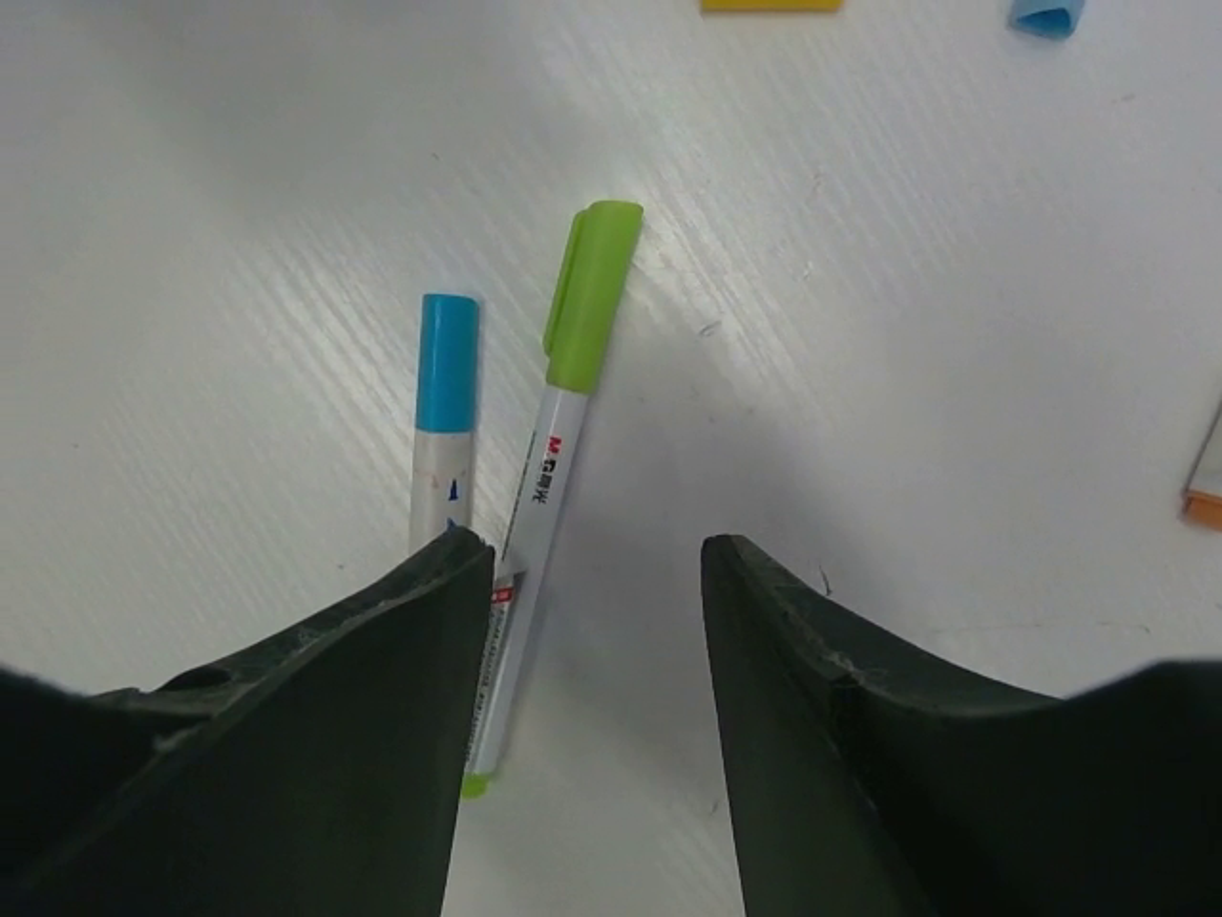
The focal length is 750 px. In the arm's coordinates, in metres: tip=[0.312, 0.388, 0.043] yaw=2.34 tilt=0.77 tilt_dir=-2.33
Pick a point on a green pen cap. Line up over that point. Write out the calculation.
Green pen cap: pixel (594, 277)
Spot straight below the gripper: (600, 520)
Offset right in the image ≈ 0.000 m
Offset up in the image ≈ 0.054 m
Image right, in the arm's axes = (cos(yaw), sin(yaw)) = (cos(2.34), sin(2.34)) = (-0.696, 0.718)
Image up, in the arm's axes = (-sin(yaw), cos(yaw)) = (-0.718, -0.696)
Move = offset right × image right + offset up × image up = 0.000 × (-0.696, 0.718) + 0.054 × (-0.718, -0.696) = (-0.039, -0.038) m
New position = tip + move = (0.312, 0.388) + (-0.039, -0.038) = (0.273, 0.350) m
Length of the move = √((-0.039)² + (-0.038)²) = 0.054 m
Lined up to begin with (within 0.02 m)? 0.054 ≥ 0.02, so no
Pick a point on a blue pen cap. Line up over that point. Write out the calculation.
Blue pen cap: pixel (449, 344)
Spot straight below the gripper: (600, 520)
Offset right in the image ≈ -0.033 m
Offset up in the image ≈ 0.040 m
Image right, in the arm's axes = (cos(yaw), sin(yaw)) = (cos(2.34), sin(2.34)) = (-0.696, 0.718)
Image up, in the arm's axes = (-sin(yaw), cos(yaw)) = (-0.718, -0.696)
Move = offset right × image right + offset up × image up = -0.033 × (-0.696, 0.718) + 0.040 × (-0.718, -0.696) = (-0.006, -0.052) m
New position = tip + move = (0.312, 0.388) + (-0.006, -0.052) = (0.306, 0.336) m
Length of the move = √((-0.006)² + (-0.052)²) = 0.052 m
Lined up to begin with (within 0.02 m)? 0.052 ≥ 0.02, so no
